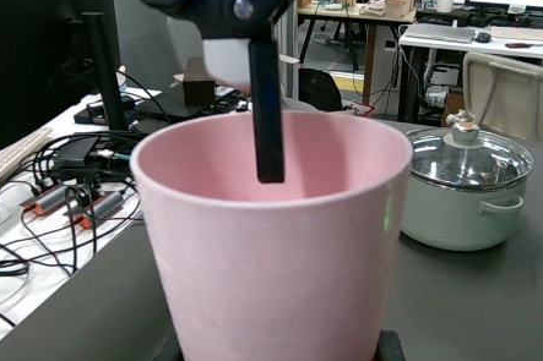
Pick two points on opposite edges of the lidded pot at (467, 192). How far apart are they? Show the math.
Physical span ≈ 21.9 cm
Opposite edges: (463, 251), (471, 122)
Span in pixels = √((471 - 463)² + (251 - 122)²) = 129 px
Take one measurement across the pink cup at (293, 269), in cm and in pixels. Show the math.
Physical span ≈ 5.8 cm
Opposite edges: (168, 302), (398, 243)
Span in pixels = √((398 - 168)² + (302 - 243)²) = 237 px
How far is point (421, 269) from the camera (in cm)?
78.1
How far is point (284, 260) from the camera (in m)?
0.095
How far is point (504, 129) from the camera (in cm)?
156.0
